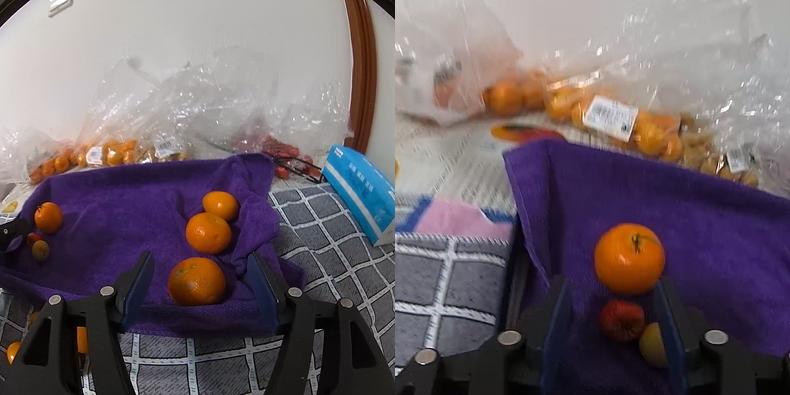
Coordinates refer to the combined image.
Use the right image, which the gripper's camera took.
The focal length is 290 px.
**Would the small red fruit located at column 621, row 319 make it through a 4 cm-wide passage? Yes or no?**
yes

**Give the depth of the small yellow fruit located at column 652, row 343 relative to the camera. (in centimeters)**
The range from the camera to the small yellow fruit located at column 652, row 343 is 13.4 cm.

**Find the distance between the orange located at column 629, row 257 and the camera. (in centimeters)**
In camera coordinates, the orange located at column 629, row 257 has a depth of 15.3 cm.

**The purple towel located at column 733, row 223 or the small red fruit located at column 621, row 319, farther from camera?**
Seen from the camera, of the purple towel located at column 733, row 223 and the small red fruit located at column 621, row 319 the further one is the purple towel.

